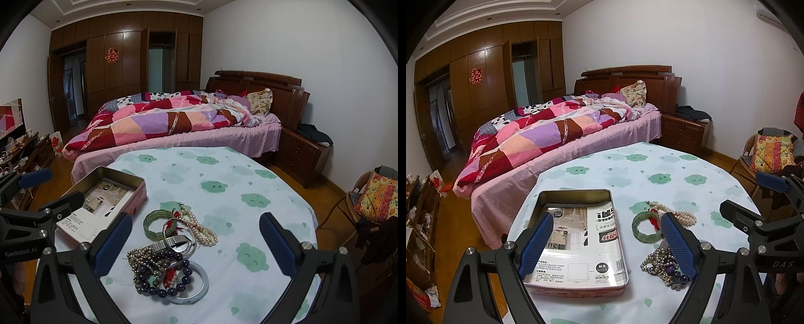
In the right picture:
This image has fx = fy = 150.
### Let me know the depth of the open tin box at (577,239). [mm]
253

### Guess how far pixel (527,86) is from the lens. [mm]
3115

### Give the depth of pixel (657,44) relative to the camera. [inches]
56.7

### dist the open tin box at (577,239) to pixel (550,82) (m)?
3.552

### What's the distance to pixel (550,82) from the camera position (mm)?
2838

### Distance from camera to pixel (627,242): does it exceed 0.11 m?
Yep

